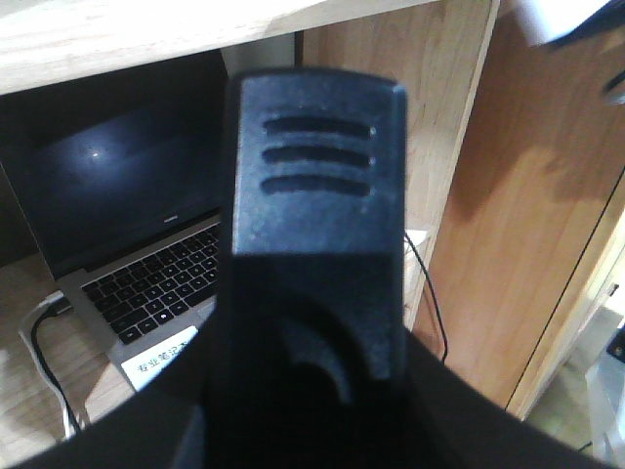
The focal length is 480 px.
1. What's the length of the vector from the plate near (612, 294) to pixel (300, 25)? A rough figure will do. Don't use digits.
can't see any plate
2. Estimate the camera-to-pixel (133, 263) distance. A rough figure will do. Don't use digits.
sixty centimetres
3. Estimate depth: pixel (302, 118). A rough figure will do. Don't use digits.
nine centimetres
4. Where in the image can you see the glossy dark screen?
(118, 176)
